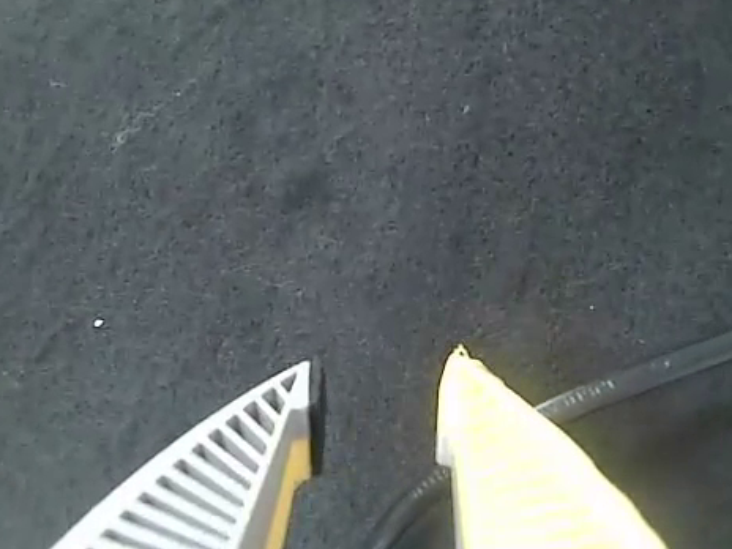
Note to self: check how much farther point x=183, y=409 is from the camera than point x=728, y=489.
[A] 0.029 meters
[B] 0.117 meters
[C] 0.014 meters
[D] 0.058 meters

[A] 0.029 meters

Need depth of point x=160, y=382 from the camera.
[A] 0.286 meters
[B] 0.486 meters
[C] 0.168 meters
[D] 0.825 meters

[C] 0.168 meters

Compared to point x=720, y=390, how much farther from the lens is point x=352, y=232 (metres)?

0.026 meters

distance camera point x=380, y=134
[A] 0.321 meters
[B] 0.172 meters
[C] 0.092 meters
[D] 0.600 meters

[B] 0.172 meters

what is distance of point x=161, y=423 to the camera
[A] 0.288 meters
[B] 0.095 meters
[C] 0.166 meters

[C] 0.166 meters

